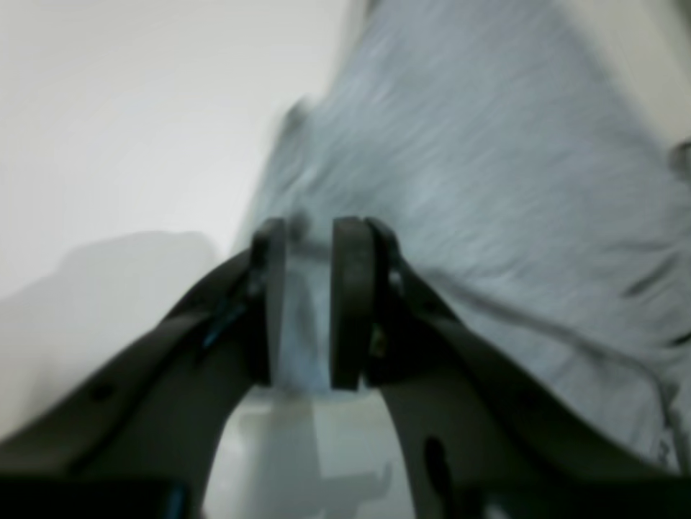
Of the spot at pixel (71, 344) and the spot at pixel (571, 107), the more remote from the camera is the spot at pixel (571, 107).
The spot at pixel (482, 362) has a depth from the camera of 71 mm.
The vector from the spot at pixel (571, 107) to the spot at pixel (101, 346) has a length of 454 mm.
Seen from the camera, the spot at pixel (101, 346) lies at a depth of 156 mm.
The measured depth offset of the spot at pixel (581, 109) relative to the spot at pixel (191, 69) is 227 mm.
